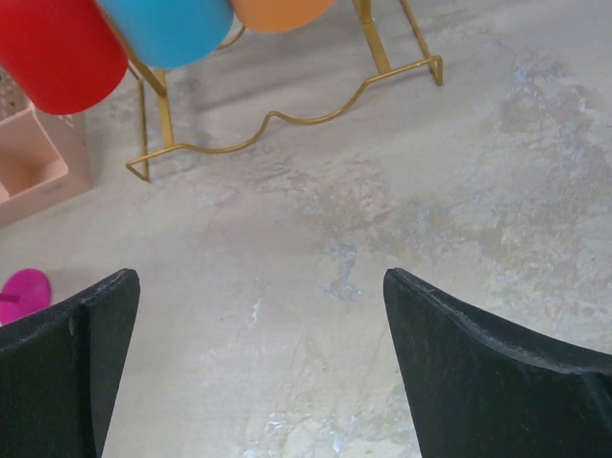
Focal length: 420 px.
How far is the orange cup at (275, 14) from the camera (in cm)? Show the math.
Actual span ≈ 5.9 cm
Opposite edges: (236, 14), (321, 14)
Span in the image = 321 - 236 = 85 px
Distance = focal length × actual span / span in the image = 420 × 5.9 / 85 = 29.2 cm
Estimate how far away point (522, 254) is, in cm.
36.0
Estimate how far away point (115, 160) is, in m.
0.512
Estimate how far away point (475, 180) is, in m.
0.391
